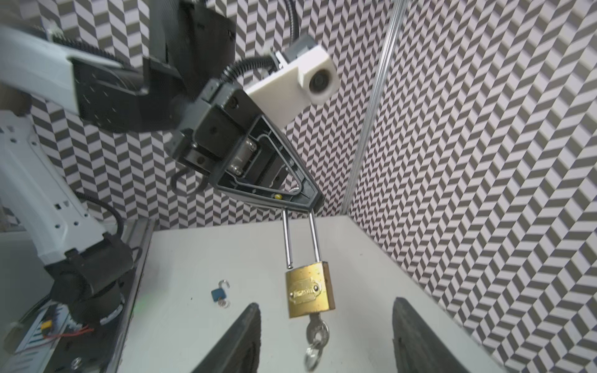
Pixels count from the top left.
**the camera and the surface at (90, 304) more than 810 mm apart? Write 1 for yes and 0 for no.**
0

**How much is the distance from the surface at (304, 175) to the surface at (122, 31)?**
I get 609 mm.

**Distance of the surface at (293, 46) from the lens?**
Maybe 180 mm.

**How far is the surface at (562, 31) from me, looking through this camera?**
400 mm or so.

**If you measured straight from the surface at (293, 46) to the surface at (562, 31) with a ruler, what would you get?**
~563 mm

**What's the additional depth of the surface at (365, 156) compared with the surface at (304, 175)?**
Roughly 733 mm.

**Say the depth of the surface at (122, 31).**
I'd estimate 451 mm.

